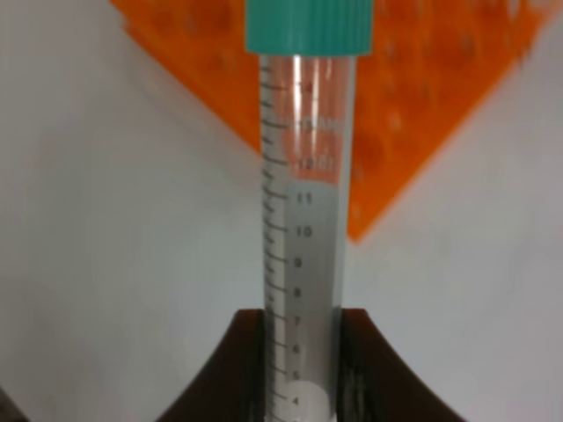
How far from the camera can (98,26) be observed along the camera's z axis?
14.05 inches

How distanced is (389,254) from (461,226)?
47 mm

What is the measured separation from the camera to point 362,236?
1.071 ft

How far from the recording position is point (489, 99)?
338mm

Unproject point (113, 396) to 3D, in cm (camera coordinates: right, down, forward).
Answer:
(-10.1, 11.0, 32.2)

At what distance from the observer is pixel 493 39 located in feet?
0.97

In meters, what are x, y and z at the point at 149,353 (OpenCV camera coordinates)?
(-0.081, 0.086, 0.325)

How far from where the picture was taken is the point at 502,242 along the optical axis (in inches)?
12.76

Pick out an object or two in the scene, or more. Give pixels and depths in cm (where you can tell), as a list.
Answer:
- rack (432, 105): 29.3 cm
- test tube (306, 220)

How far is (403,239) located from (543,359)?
103 mm

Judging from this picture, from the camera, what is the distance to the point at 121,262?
0.34m

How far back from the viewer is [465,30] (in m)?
0.29

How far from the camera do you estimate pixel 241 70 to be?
29.6 cm

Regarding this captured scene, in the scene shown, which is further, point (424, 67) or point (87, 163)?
point (87, 163)

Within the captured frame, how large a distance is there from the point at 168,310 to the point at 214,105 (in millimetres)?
130

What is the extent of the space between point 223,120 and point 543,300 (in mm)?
221

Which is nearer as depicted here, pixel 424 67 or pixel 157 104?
pixel 424 67
